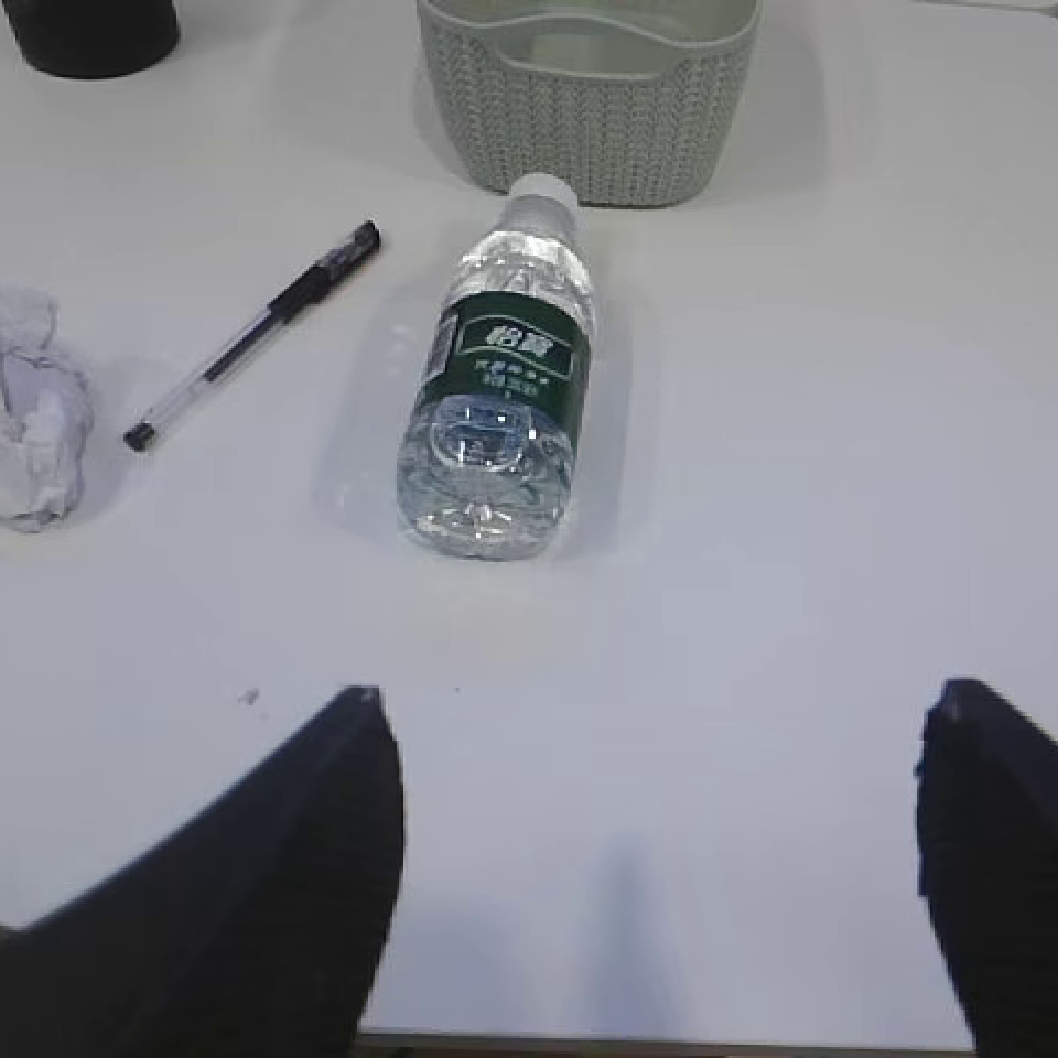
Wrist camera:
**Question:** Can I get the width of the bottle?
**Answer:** 5.8 centimeters.

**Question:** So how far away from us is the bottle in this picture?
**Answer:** 37.2 centimeters.

